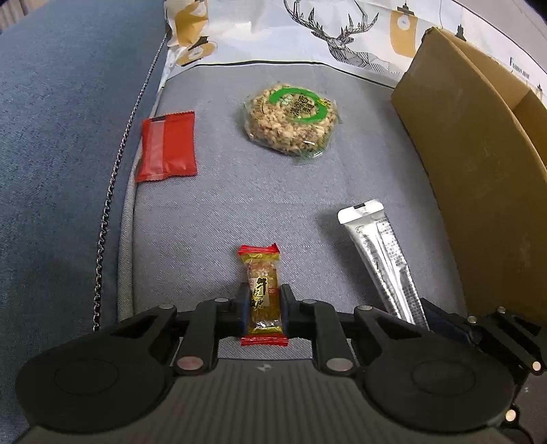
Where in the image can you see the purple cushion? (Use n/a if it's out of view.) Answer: n/a
Point (370,79) closer than the open cardboard box? Answer yes or no. (Use n/a if it's out of view.) Answer: No.
From the camera's point of view, which is nearer: point (365,43) or point (229,220)? Answer: Point (229,220).
Say how far the round green-labelled rice cake at (293,120) is from point (145,95). Answer in centimeters. (Use n/a if it's out of view.) Answer: 16.2 centimeters.
In terms of distance to the camera, which is greater: point (101,318) or the red packet at (167,147)? (Use n/a if it's out of view.) Answer: The red packet at (167,147).
What is the distance between the camera and point (203,125)? Answer in centimeters. Answer: 23.6 centimeters.
